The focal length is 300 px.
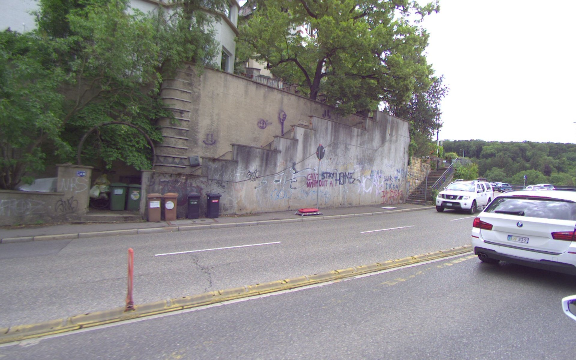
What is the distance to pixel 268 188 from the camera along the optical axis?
13.0 meters

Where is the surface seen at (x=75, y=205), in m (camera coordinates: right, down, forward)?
(-6.95, 0.74, 9.56)

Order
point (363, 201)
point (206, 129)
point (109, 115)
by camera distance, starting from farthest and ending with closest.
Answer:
point (363, 201) → point (206, 129) → point (109, 115)

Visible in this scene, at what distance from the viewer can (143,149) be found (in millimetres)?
12602

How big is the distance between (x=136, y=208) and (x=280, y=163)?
621cm

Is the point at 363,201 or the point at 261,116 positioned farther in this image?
the point at 363,201

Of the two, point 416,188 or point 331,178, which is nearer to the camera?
point 331,178

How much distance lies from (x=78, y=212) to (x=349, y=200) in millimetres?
12259

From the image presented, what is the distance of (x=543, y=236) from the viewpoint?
4.09 m

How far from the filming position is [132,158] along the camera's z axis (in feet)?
35.9

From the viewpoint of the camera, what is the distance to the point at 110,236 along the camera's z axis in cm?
799

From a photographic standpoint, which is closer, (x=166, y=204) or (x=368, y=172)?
(x=166, y=204)

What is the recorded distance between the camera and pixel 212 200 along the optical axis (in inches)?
437

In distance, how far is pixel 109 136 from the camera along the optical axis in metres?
11.3

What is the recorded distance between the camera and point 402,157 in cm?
1949

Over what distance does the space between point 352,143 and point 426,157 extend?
1225 centimetres

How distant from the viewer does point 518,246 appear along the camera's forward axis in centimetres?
424

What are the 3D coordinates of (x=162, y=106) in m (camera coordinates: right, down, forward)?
(-5.40, -3.06, 12.47)

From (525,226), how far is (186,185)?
1004 centimetres

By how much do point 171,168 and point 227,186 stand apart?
272 cm

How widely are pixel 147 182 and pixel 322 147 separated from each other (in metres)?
7.05

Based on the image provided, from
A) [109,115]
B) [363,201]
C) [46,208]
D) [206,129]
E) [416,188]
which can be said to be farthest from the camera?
[416,188]

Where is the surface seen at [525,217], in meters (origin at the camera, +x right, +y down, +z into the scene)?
(3.39, 0.48, 4.26)
